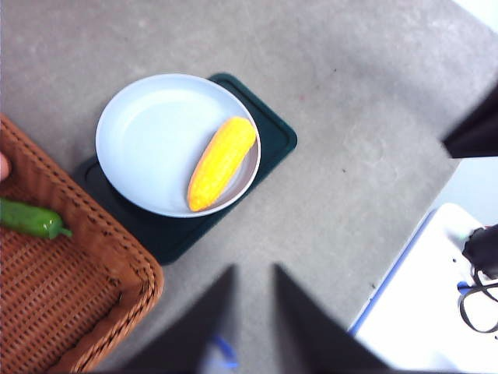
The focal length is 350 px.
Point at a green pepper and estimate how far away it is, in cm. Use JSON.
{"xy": [36, 221], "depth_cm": 35.6}
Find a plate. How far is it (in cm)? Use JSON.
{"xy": [156, 128], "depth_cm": 47.7}
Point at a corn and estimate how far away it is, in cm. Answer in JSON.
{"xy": [234, 138], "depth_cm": 45.0}
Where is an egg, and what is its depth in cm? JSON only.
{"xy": [4, 161], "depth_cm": 37.8}
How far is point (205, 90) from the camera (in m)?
0.502
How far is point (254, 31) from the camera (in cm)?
60.0
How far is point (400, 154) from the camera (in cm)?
56.0
